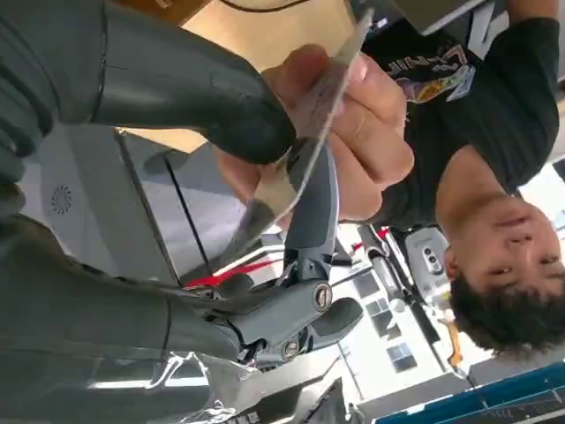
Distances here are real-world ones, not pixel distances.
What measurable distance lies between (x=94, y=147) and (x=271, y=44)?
89.8 centimetres

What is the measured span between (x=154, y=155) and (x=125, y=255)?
3.882 ft

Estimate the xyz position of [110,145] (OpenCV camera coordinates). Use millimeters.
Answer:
(-588, -228, 1306)

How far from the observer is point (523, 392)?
314.5 centimetres

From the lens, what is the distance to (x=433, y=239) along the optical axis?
170.6cm

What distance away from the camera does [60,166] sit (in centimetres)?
116.1

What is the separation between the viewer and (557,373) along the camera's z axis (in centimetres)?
309.9

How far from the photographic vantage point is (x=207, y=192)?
3057 mm

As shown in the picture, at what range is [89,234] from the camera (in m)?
1.104

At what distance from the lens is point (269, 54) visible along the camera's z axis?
0.576m

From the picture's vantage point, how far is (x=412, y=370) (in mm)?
5194

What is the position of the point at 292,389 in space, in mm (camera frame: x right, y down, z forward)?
(129, 2302, 4906)

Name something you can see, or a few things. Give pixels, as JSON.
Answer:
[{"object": "card", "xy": [267, 208]}]
